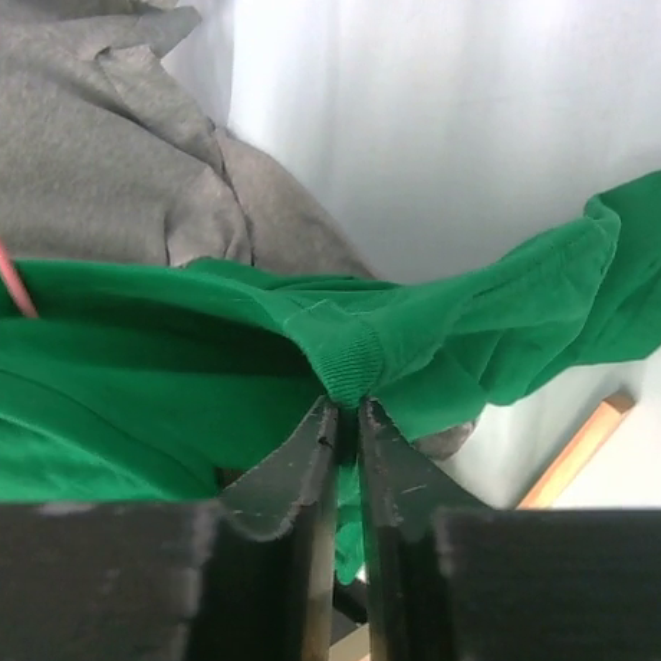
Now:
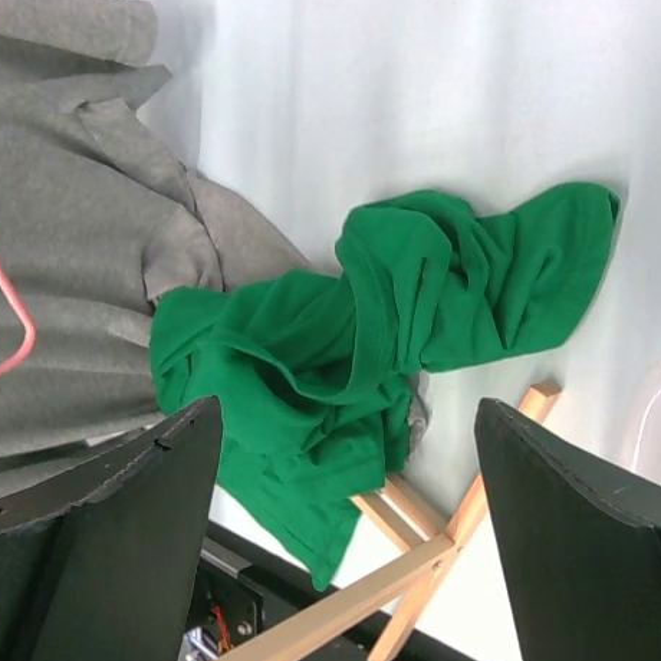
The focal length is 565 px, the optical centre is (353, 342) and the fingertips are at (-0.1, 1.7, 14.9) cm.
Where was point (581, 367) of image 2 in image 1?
out of view
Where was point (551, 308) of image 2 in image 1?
[636, 317]
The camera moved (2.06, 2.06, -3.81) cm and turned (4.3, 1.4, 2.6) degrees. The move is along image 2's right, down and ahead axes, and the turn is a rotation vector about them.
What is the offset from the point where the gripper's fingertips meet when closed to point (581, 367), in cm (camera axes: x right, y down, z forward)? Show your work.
Same point in image 1: out of view, so can't triangulate
Depth by eye ~ 33.3 cm
Right of the camera ~ 13.6 cm
Down from the camera ~ 1.5 cm
Offset = (right, down, depth) - fingertips = (13.6, 1.5, 33.3) - (-0.1, 1.7, 14.9) = (13.7, -0.2, 18.4) cm
Between the fingers? no
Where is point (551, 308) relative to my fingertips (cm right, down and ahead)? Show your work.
Same point in image 1: (636, 317)
Lens distortion: small
With the camera's turn undone = (636, 317) rotated by (-4.3, -1.4, -2.6) degrees = (618, 347)
Disparity in x = 618 - 551 = 67 px
Pixels from centre = 618 - 353 = 265 px
Depth = (focal length * move right - pixels from centre * move ahead) / disparity = (565 * 2.06 - 265 * (-3.81)) / 67 = (1163.9 - (-1009.65)) / 67 = 2173.55 / 67 = 32.4 cm
Right of the camera = (x - centre x) * depth / focal length = (551 - 353) * 32.4 / 565 = 11.4 cm
Down from the camera = (y - centre y) * depth / focal length = (308 - 342) * 32.4 / 565 = -1.9 cm
Offset = (right, down, depth) - fingertips = (11.4, -1.9, 32.4) - (-0.1, 1.7, 14.9) = (11.5, -3.6, 17.5) cm
Between the fingers? no
